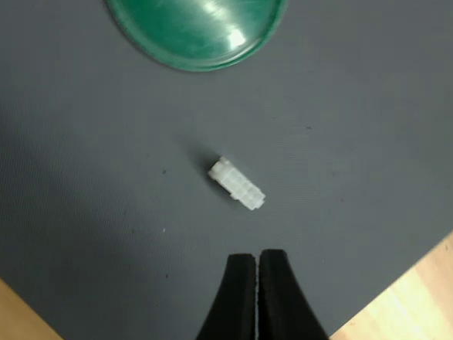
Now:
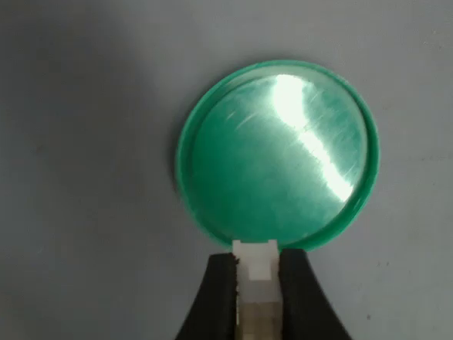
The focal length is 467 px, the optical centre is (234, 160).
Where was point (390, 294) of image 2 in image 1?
[300, 98]
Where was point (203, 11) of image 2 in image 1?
out of view
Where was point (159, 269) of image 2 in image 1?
[83, 89]
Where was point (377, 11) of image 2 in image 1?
out of view
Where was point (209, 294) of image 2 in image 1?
on the gripper
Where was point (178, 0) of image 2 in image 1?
out of view
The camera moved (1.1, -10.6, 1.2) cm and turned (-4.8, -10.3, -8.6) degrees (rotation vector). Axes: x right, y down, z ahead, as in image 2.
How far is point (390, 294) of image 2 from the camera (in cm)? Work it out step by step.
Match in image 1: (300, 98)
Lens distortion: small
Without the rotation = (300, 98) rotated by (4.8, 10.3, 8.6) degrees = (402, 72)
Shift in y = 72 - 294 = -222 px
Pixels from centre = 72 - 160 = -88 px
Depth = (focal length · move down - pixels from centre · move ahead) / shift = (467 · (-10.6) - (-88) · 1.2) / (-222) = (-4950.2 - (-105.6)) / (-222) = -4844.6 / (-222) = 21.8 cm
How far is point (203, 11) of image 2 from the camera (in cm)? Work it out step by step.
Match in image 1: out of view, so can't triangulate
Estimated depth ≈ 17.7 cm
